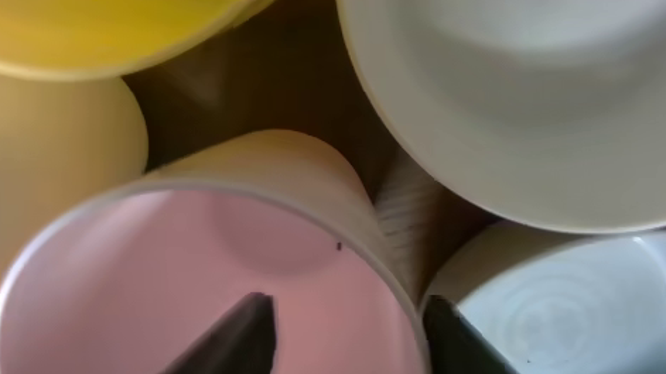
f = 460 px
Where along the depth axis is the pink cup located at (163, 321), counting from the camera, in centimetres? A rough figure will do. Answer in a sentence.
=> In this image, the depth of the pink cup located at (163, 321) is roughly 12 cm.
I'd like the distance from the camera to the spot at (58, 146). Report lengths in centimetres. A rough figure will do. Answer in a sentence.
=> By my estimate, the spot at (58, 146) is 10 cm from the camera.
depth of the spot at (644, 352)
Report lengths in centimetres. A rough figure will do. Answer in a sentence.
=> In camera coordinates, the spot at (644, 352) has a depth of 16 cm.
camera to the spot at (291, 288) distance pls
Report lengths in centimetres. A rough figure will do. Tell me briefly.
=> The depth of the spot at (291, 288) is 16 cm.
